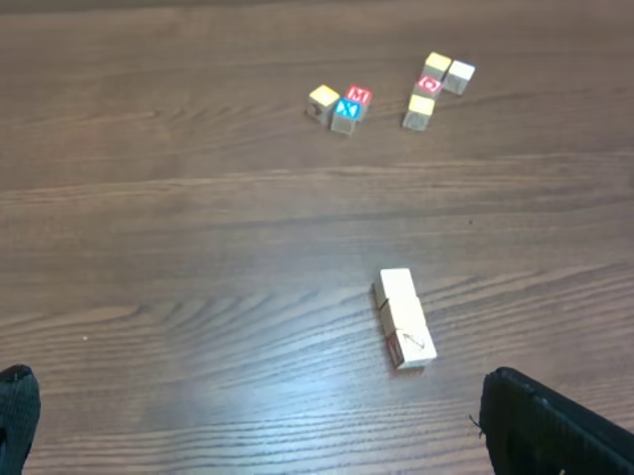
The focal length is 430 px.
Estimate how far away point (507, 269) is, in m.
0.465
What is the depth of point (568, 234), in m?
0.491
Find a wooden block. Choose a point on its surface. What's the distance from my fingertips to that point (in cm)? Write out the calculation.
Where the fingertips would meet: pixel (251, 390), depth: about 9.5 cm
Wooden block: pixel (322, 96), depth: about 55.4 cm
Ahead = object depth - fingertip depth = 55.4 - 9.5 = 45.9 cm
Right of the fingertips: about 8.8 cm
Down from the fingertips: about -21.7 cm
Total distance = sqrt(ahead^2 + right^2 + down^2) = sqrt(45.9^2 + 8.8^2 + (-21.7)^2) = 51.5 cm
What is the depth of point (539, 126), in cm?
58.3
